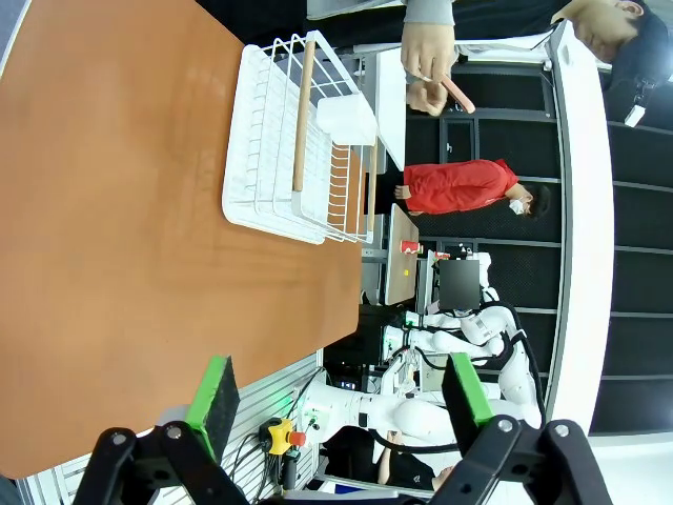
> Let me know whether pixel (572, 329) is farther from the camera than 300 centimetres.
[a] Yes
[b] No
a
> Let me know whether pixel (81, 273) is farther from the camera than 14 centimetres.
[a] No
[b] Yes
b
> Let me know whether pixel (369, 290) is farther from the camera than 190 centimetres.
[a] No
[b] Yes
b
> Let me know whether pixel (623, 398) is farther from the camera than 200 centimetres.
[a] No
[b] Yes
b
